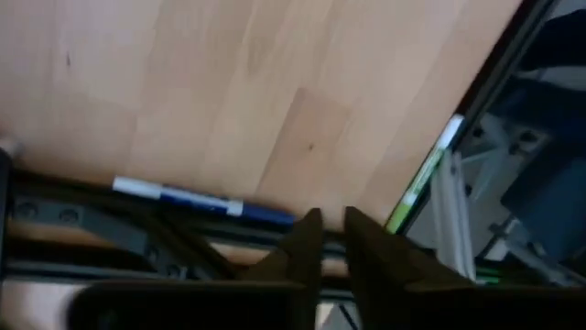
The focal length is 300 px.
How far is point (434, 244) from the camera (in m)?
0.285
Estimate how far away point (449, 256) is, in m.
0.270
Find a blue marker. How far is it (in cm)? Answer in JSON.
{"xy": [145, 189], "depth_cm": 20.0}
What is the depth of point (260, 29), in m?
0.182
